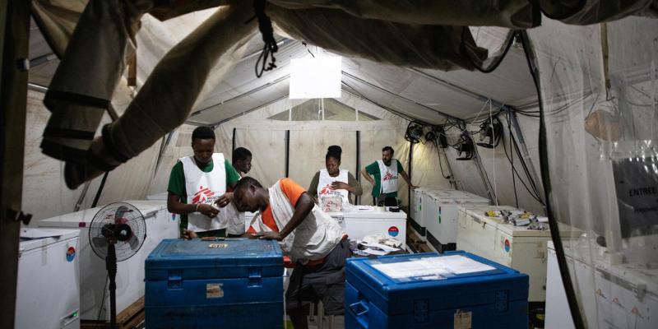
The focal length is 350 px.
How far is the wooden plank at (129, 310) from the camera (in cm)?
279.7
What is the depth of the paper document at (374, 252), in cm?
276.0
